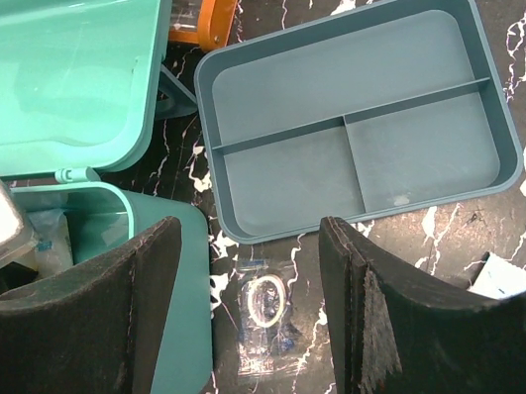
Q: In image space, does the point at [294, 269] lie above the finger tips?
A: no
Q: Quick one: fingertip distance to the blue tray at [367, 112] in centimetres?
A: 17.7 cm
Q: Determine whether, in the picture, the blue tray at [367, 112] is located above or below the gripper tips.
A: above
